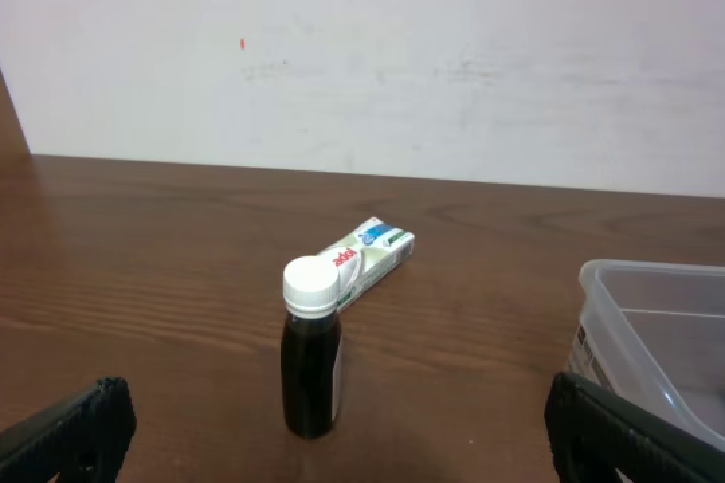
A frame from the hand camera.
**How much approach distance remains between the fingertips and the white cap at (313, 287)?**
122mm

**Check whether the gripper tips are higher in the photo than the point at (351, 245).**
no

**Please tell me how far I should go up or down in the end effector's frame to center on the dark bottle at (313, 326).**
71mm down

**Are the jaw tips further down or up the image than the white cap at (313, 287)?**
down

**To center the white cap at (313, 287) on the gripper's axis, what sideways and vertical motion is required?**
7mm left, then 48mm down

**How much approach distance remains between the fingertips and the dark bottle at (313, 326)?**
119mm

